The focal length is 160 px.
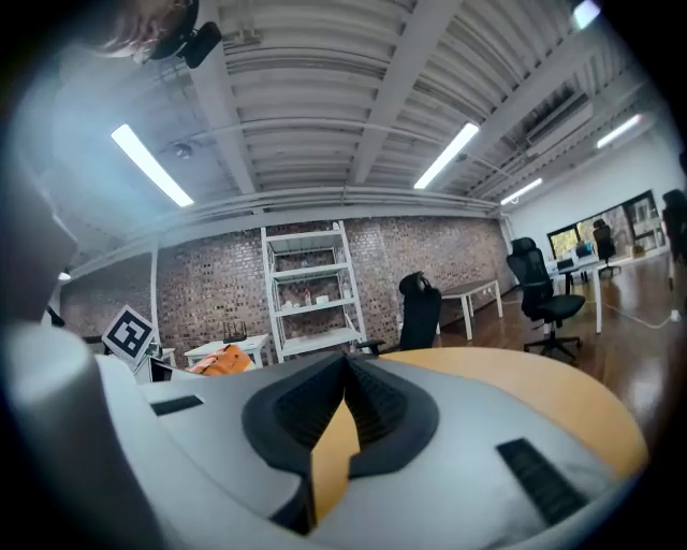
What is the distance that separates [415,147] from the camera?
2016 millimetres

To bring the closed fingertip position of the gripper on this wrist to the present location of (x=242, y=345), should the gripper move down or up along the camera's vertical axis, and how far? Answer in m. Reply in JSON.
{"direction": "down", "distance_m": 0.684}

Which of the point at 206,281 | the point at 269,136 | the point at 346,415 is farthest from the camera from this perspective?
the point at 206,281

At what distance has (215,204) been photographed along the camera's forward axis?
1811 mm

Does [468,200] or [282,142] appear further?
[468,200]

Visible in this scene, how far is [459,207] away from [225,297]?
5.394 m

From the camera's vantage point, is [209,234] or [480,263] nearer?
[209,234]

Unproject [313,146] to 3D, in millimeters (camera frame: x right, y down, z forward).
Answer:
(-374, -1644, 1785)

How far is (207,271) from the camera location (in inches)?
84.27

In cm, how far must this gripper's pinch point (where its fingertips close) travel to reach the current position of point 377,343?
128.8

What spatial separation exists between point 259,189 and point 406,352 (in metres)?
2.722

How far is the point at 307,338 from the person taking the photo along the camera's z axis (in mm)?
2036

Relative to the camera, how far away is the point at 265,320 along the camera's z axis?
2.200m

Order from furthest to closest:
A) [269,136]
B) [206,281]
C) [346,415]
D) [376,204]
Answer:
[376,204] > [206,281] > [269,136] > [346,415]

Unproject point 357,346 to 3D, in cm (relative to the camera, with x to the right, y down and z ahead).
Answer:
(12.4, 60.1, 127.1)

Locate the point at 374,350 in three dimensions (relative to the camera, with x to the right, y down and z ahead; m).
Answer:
(0.259, 0.641, 1.264)

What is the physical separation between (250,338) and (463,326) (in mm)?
3562

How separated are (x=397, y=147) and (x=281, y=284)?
267.8 cm

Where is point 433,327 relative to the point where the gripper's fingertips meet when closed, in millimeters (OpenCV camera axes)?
(546, 268, 770)

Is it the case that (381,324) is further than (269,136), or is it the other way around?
(381,324)

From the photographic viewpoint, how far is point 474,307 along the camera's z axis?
3.114m

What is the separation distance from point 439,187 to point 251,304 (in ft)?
13.337

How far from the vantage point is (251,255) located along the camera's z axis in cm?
234.3

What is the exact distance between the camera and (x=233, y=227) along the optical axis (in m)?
2.335

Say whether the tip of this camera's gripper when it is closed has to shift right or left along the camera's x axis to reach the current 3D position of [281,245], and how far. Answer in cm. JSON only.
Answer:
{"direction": "left", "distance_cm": 77.9}

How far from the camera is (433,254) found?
10.087ft

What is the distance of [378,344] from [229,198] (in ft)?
8.270
